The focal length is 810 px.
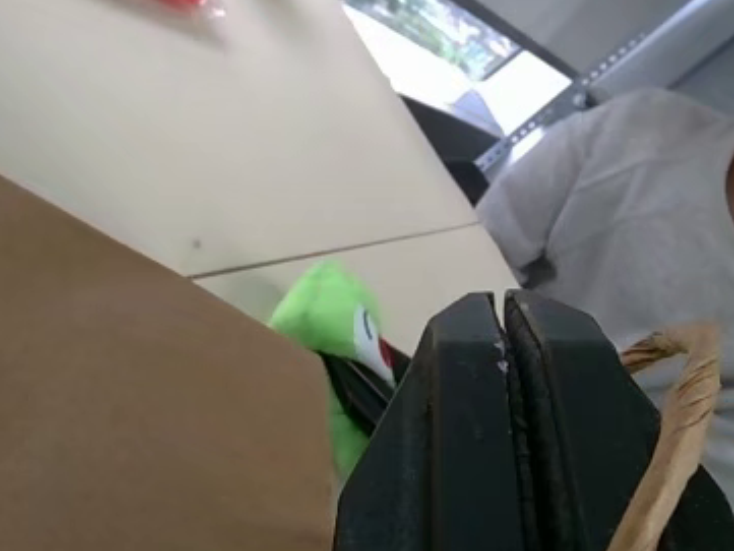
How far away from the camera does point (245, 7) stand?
1.823 feet

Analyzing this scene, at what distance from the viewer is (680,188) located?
77.3 centimetres

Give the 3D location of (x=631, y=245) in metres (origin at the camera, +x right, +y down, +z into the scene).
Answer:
(0.269, -0.032, 0.798)

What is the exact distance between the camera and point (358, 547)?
6.2cm

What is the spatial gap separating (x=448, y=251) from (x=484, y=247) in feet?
0.310

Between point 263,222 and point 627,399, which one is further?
point 263,222

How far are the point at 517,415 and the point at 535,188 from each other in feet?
2.645

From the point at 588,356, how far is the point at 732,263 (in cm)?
75.0

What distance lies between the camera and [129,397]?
9.43 inches

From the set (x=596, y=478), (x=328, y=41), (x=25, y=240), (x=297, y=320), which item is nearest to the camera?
(x=596, y=478)

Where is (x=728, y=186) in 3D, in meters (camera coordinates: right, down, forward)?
(0.356, -0.089, 0.763)

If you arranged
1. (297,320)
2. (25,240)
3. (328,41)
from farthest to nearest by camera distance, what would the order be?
(328,41) → (297,320) → (25,240)

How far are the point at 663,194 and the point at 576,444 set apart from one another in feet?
2.537

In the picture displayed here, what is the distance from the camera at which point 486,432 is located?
6.6 cm

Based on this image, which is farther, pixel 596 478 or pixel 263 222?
pixel 263 222

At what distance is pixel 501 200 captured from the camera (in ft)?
2.890

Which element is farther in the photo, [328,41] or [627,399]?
[328,41]

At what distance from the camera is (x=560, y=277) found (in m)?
0.873

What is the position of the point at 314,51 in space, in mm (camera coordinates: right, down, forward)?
(-39, -171, 610)

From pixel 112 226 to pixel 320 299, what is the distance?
9.2 cm

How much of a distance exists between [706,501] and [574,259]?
814 millimetres

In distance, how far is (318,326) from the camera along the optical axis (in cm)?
35.3

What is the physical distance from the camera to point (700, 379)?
2.83 inches
